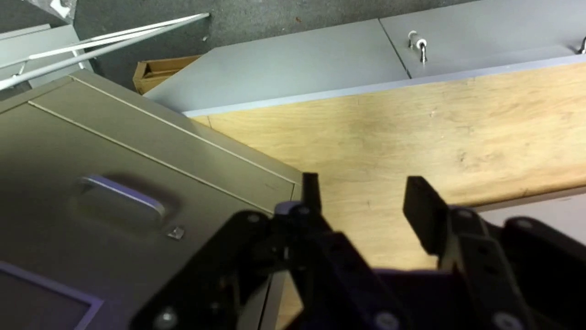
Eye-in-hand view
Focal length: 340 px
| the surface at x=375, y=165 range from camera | 24.3 inches |
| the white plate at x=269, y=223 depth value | not in the image |
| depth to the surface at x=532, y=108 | 20.8 inches |
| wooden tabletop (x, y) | x=412, y=138 |
